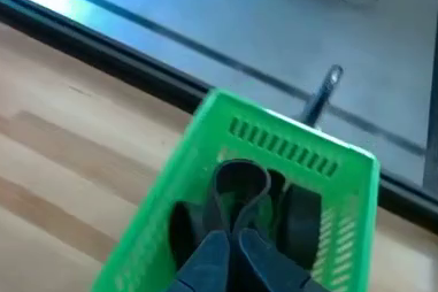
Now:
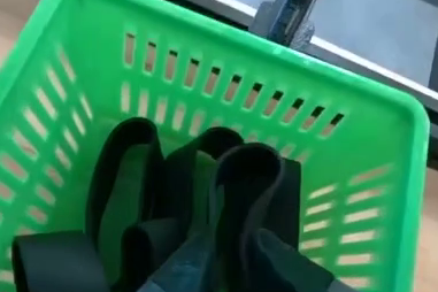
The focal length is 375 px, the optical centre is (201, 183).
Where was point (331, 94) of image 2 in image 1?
[332, 151]
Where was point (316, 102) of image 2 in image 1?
[324, 156]
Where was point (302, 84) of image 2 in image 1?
[317, 145]
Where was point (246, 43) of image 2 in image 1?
[292, 125]
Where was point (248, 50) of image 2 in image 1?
[293, 128]
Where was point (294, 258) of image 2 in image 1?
on the gripper
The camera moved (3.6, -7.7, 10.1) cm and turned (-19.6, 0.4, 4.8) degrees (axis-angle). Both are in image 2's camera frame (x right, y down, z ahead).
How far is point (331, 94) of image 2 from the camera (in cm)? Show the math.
Match in image 1: (332, 151)
Lens distortion: small
Corrected for the turn = (332, 151) rotated by (19.6, -0.4, -4.8) degrees = (333, 0)
Shift in y = 0 - 94 = -94 px
Pixels from centre = 0 - 183 = -183 px
Depth = (focal length · move down - pixels from centre · move ahead) / shift = (375 · (-7.7) - (-183) · 10.1) / (-94) = (-2887.5 - (-1848.3)) / (-94) = -1039.2 / (-94) = 11.1 cm
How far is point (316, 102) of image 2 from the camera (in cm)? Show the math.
Match in image 1: (324, 156)
Lens distortion: small
Corrected for the turn = (324, 156) rotated by (19.6, -0.4, -4.8) degrees = (324, 7)
Shift in y = 7 - 102 = -95 px
Pixels from centre = 7 - 183 = -176 px
Depth = (focal length · move down - pixels from centre · move ahead) / shift = (375 · (-7.7) - (-176) · 10.1) / (-95) = (-2887.5 - (-1777.6)) / (-95) = -1109.9 / (-95) = 11.7 cm
